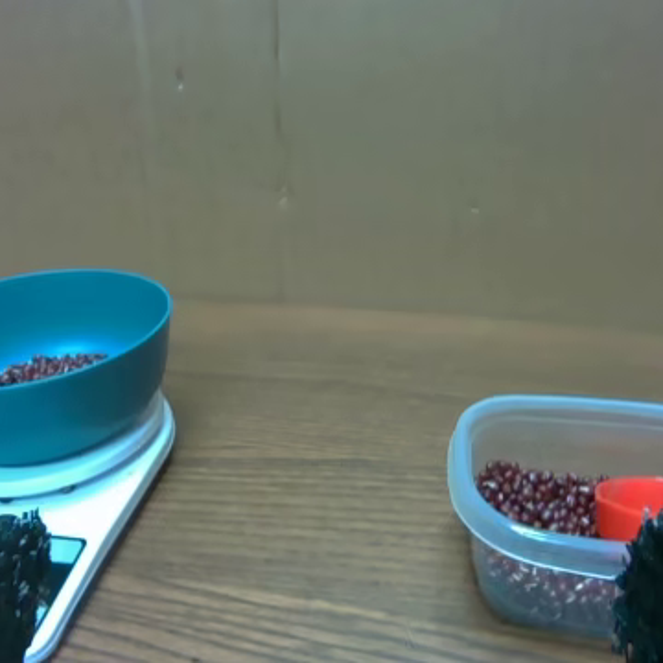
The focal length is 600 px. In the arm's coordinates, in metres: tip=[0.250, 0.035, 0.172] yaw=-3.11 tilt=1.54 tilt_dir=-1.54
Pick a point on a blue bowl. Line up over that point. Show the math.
Blue bowl: at (61, 312)
Going straight down, the gripper lands: below the picture
Error right in the picture ~ -0.208 m
Error up in the picture ~ 0.331 m
Picture right, in the arm's axes = (cos(yaw), sin(yaw)) = (cos(-3.11), sin(-3.11)) = (-1.000, -0.032)
Picture up, in the arm's axes = (-sin(yaw), cos(yaw)) = (0.032, -1.000)
Move = error right * picture right + error up * picture up = -0.208 * (-1.000, -0.032) + 0.331 * (0.032, -1.000) = (0.219, -0.324) m
New position = tip + move = (0.250, 0.035) + (0.219, -0.324) = (0.469, -0.289) m
Length of the move = sqrt(0.219**2 + (-0.324)**2) = 0.391 m
Lined up already (within 0.02 m)? 0.391 >= 0.02, so no
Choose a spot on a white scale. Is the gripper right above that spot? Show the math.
White scale: at (85, 488)
Going straight down, the gripper lands: below the picture
Error right in the picture ~ -0.148 m
Error up in the picture ~ 0.197 m
Picture right, in the arm's axes = (cos(yaw), sin(yaw)) = (cos(-3.11), sin(-3.11)) = (-1.000, -0.032)
Picture up, in the arm's axes = (-sin(yaw), cos(yaw)) = (0.032, -1.000)
Move = error right * picture right + error up * picture up = -0.148 * (-1.000, -0.032) + 0.197 * (0.032, -1.000) = (0.154, -0.192) m
New position = tip + move = (0.250, 0.035) + (0.154, -0.192) = (0.404, -0.157) m
Length of the move = sqrt(0.154**2 + (-0.192)**2) = 0.246 m
Lined up (within 0.02 m)? 0.246 >= 0.02, so no
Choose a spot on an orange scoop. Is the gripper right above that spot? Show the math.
Orange scoop: at (630, 494)
Going straight down, the gripper lands: below the picture
Error right in the picture ~ 0.151 m
Error up in the picture ~ 0.171 m
Picture right, in the arm's axes = (cos(yaw), sin(yaw)) = (cos(-3.11), sin(-3.11)) = (-1.000, -0.032)
Picture up, in the arm's axes = (-sin(yaw), cos(yaw)) = (0.032, -1.000)
Move = error right * picture right + error up * picture up = 0.151 * (-1.000, -0.032) + 0.171 * (0.032, -1.000) = (-0.146, -0.176) m
New position = tip + move = (0.250, 0.035) + (-0.146, -0.176) = (0.104, -0.141) m
Length of the move = sqrt((-0.146)**2 + (-0.176)**2) = 0.229 m
Lined up (within 0.02 m)? 0.229 >= 0.02, so no
